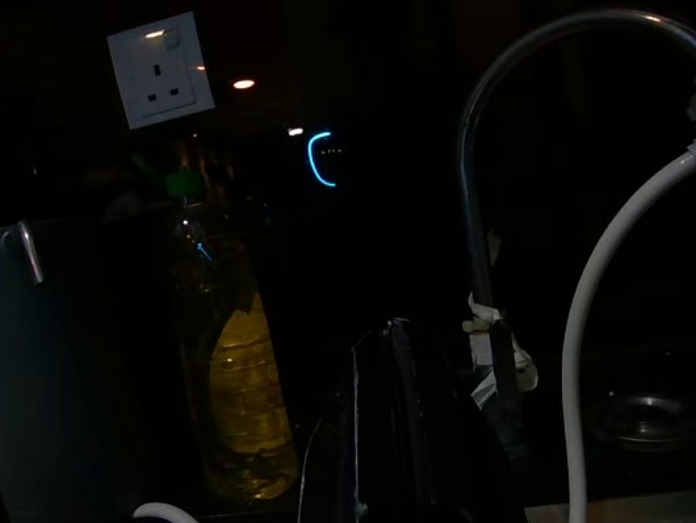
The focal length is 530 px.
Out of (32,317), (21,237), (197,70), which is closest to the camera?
(21,237)

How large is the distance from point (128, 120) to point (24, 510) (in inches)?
12.61

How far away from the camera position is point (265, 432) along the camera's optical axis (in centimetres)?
42.5

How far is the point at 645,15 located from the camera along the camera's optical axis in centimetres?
30.6

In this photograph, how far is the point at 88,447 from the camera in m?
0.400

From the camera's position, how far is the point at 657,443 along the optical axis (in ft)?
1.222

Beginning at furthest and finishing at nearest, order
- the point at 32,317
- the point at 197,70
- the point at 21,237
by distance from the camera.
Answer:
the point at 197,70 > the point at 32,317 > the point at 21,237

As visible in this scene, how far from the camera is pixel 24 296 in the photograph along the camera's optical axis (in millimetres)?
376

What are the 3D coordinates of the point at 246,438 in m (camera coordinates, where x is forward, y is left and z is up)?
(0.429, 0.081, -0.141)

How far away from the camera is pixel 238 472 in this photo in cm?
43.1

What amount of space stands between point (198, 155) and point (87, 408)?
0.223 meters

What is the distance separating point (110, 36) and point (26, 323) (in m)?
0.251

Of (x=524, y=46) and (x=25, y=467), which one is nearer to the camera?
(x=524, y=46)

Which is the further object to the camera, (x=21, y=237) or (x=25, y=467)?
(x=25, y=467)

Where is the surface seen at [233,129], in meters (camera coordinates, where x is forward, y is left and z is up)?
(0.457, 0.098, 0.114)

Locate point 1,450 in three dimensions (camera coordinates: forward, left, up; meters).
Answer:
(0.391, 0.254, -0.138)

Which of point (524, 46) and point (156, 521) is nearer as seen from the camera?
point (524, 46)

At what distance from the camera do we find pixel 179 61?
1.478 feet

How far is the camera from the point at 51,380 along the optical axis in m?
0.386

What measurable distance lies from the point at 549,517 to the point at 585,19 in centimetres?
31.8

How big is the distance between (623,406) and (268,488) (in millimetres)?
285

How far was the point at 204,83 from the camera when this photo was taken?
45.1 centimetres

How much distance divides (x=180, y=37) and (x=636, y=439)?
474 mm
